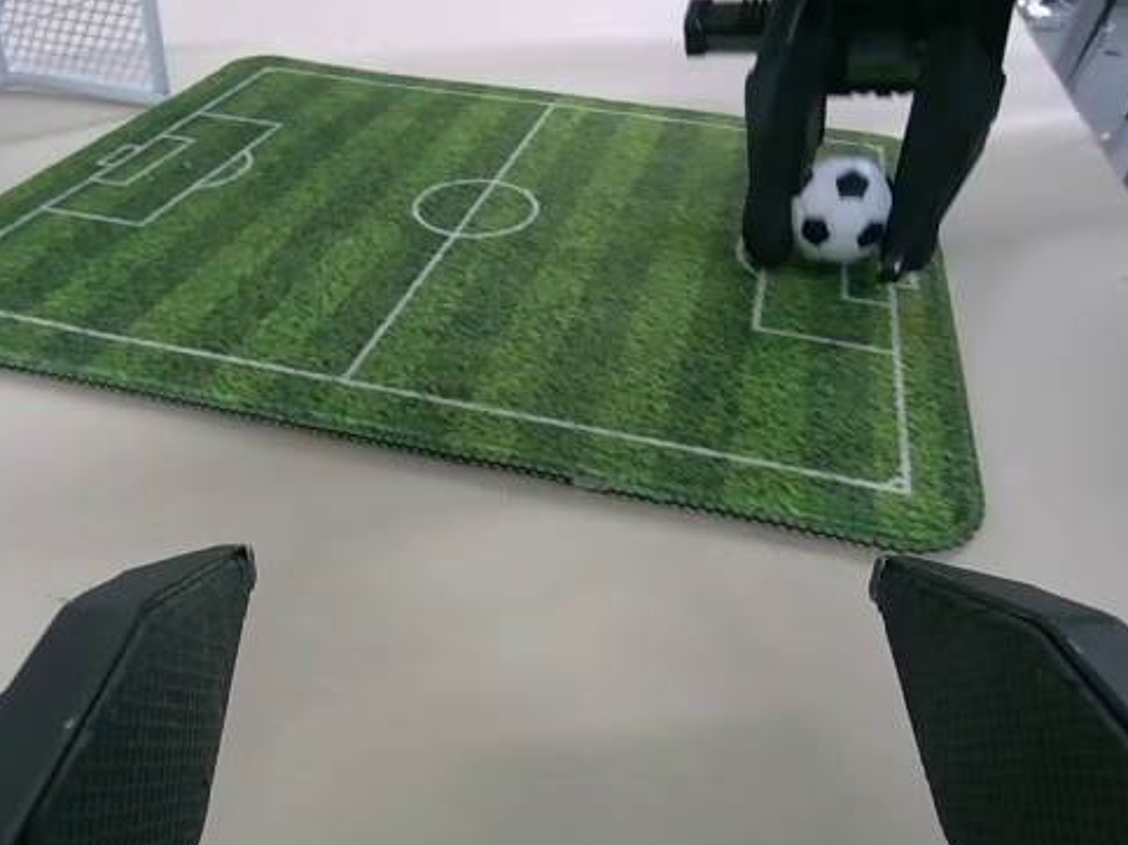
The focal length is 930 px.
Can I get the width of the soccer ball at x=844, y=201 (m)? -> 0.022
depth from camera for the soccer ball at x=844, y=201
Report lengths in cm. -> 21.1
